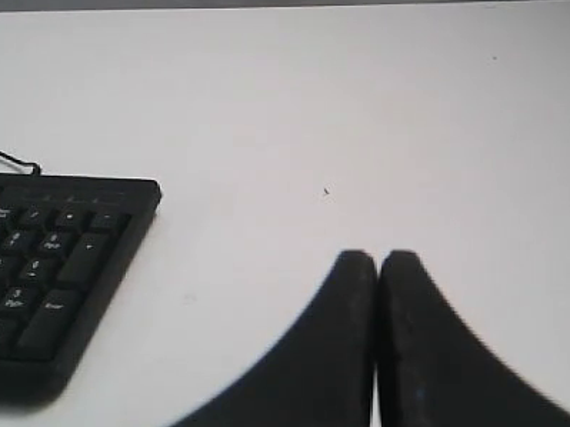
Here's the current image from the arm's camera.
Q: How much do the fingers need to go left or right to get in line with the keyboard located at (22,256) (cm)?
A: left: 16.4 centimetres
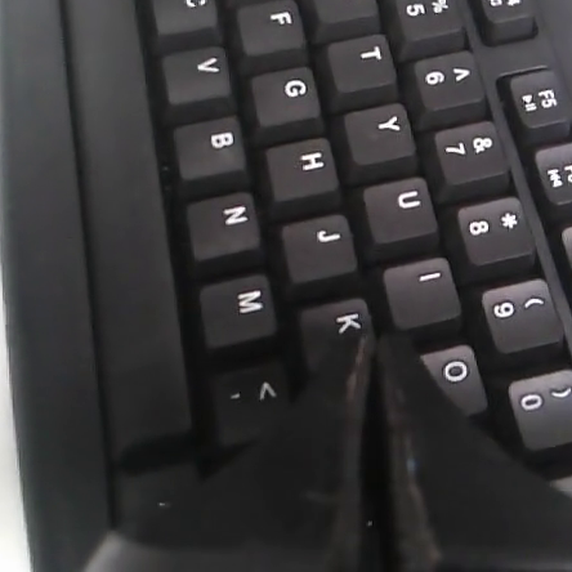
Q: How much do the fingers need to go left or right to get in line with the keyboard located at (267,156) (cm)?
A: left: 2.3 centimetres
